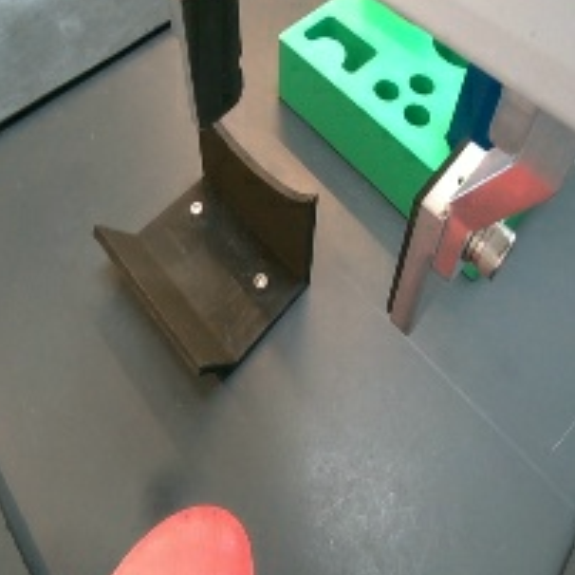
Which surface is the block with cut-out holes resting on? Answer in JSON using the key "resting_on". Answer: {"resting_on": "dark grey tabletop"}
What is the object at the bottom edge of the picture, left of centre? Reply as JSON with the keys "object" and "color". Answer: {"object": "rounded tip of something, only partly in view", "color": "red"}
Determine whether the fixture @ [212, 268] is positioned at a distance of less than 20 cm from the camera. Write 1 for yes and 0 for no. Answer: 0
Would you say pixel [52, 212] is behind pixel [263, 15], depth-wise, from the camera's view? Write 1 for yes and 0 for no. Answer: 0
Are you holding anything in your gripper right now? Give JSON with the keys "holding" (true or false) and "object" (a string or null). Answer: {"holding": false, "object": null}
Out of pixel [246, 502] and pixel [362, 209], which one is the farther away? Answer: pixel [362, 209]
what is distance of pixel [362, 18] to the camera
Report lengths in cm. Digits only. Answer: 41.4
